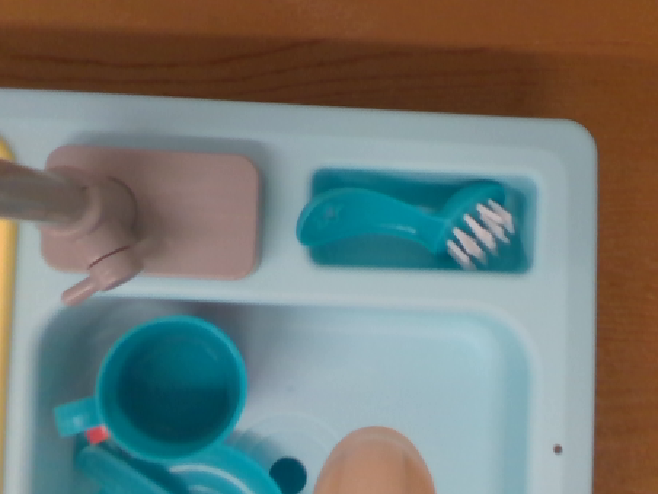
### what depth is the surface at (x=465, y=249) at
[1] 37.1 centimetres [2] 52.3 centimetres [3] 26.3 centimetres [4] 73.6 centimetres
[1]

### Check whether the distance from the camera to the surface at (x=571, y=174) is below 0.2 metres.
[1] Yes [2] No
[2]

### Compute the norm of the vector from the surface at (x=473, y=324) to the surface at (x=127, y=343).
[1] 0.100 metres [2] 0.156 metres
[2]

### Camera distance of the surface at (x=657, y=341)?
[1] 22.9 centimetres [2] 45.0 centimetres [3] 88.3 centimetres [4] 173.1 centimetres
[2]

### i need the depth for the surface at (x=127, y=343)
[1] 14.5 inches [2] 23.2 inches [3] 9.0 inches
[1]

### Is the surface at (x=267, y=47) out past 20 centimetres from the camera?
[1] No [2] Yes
[2]

